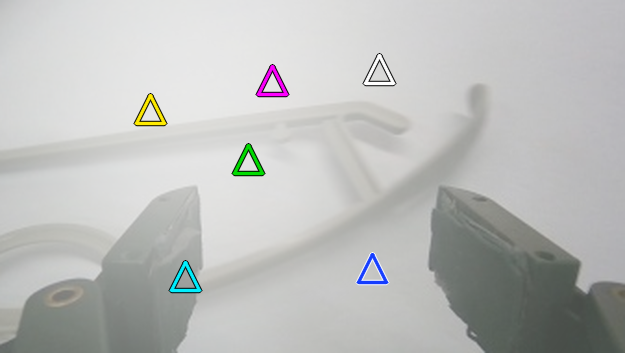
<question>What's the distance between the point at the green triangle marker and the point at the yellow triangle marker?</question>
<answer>approx. 2.9 in</answer>
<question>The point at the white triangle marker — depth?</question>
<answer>approx. 9.1 in</answer>
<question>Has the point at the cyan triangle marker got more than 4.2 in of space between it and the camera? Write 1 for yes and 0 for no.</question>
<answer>0</answer>
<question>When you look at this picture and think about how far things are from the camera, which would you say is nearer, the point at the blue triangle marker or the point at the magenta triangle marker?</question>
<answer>the point at the blue triangle marker</answer>
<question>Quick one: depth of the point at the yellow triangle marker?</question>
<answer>approx. 9.2 in</answer>
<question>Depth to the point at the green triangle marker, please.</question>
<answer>approx. 8.2 in</answer>
